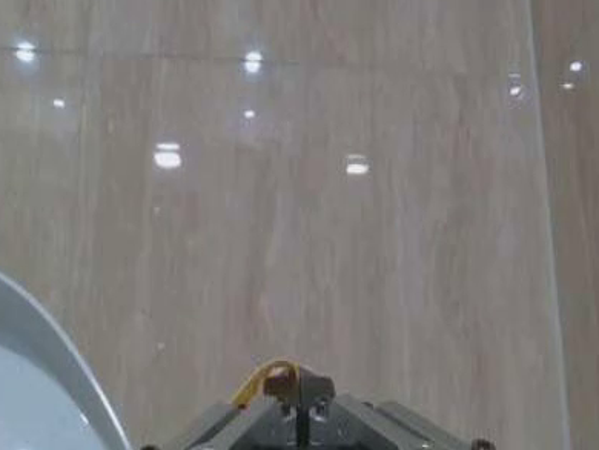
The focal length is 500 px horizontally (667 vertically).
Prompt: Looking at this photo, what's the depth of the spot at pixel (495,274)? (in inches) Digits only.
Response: 20.2

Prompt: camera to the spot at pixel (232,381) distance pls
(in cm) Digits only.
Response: 46.5

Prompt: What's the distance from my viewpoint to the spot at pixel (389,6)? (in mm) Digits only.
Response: 556

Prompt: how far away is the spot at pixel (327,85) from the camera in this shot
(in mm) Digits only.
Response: 532

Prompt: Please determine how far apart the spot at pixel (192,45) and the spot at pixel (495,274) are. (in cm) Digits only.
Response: 36.2

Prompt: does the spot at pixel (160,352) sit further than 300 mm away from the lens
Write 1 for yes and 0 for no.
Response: 1

